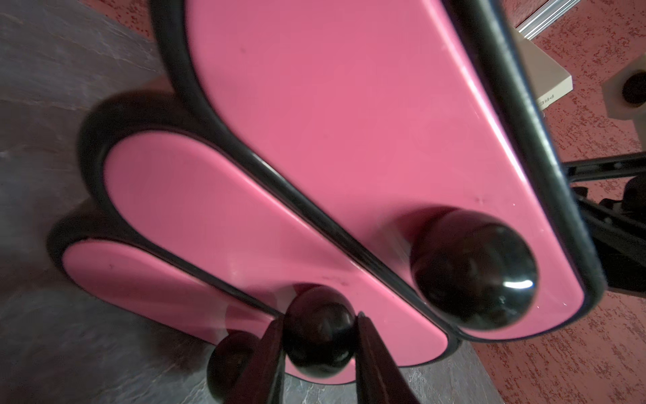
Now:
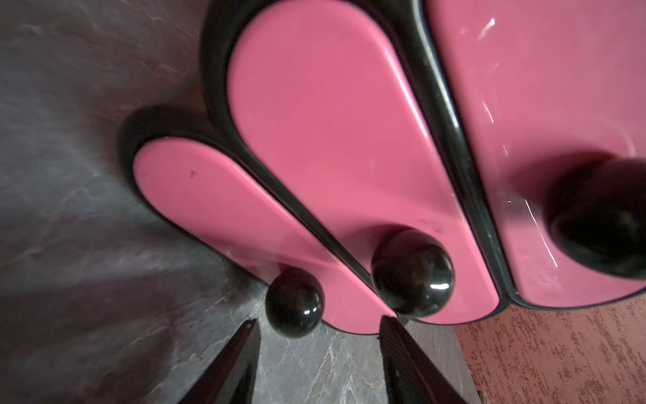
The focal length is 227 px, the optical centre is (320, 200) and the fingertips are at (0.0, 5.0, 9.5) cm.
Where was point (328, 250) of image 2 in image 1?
[257, 308]
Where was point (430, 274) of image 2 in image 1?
[330, 332]
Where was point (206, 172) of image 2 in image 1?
[123, 264]
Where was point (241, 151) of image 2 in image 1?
[144, 243]
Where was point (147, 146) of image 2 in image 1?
[71, 247]
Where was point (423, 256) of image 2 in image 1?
[324, 314]
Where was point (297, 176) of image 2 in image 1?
[197, 251]
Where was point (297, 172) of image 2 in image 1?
[196, 251]
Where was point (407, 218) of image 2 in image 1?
[309, 277]
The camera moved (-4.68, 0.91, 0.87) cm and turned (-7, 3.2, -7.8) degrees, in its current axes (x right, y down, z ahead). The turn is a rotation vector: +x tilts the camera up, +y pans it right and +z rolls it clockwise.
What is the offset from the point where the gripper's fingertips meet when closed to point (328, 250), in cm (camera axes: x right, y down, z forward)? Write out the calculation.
Same point in image 1: (257, 308)
Lens distortion: small
Without the rotation = (257, 308) rotated by (7, -3.2, 7.8) degrees = (234, 267)
Shift in x = 234 - 328 = -94 px
Pixels from centre = 234 - 320 = -86 px
Depth = (focal length * move right - pixels from centre * move ahead) / shift = (227 * (-4.68) - (-86) * 0.87) / (-94) = (-1062.36 - (-74.82)) / (-94) = -987.54 / (-94) = 10.5 cm
Right of the camera = (x - centre x) * depth / focal length = (328 - 320) * 10.5 / 227 = 0.4 cm
Down from the camera = (y - centre y) * depth / focal length = (250 - 200) * 10.5 / 227 = 2.3 cm
Offset = (right, down, depth) - fingertips = (0.4, 2.3, 10.5) - (0.0, 5.0, 9.5) = (0.4, -2.7, 1.0) cm
Between the fingers? no
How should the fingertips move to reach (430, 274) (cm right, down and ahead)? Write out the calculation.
Same point in image 1: (330, 332)
Lens distortion: small
Without the rotation = (330, 332) rotated by (7, -3.2, 7.8) degrees = (302, 297)
Shift in x = 302 - 430 = -128 px
Pixels from centre = 302 - 320 = -18 px
Depth = (focal length * move right - pixels from centre * move ahead) / shift = (227 * (-4.68) - (-18) * 0.87) / (-128) = (-1062.36 - (-15.66)) / (-128) = -1046.7 / (-128) = 8.2 cm
Right of the camera: about 4.0 cm
Down from the camera: about 2.5 cm
Offset = (right, down, depth) - fingertips = (4.0, 2.5, 8.2) - (0.0, 5.0, 9.5) = (4.0, -2.5, -1.3) cm
Between the fingers? no
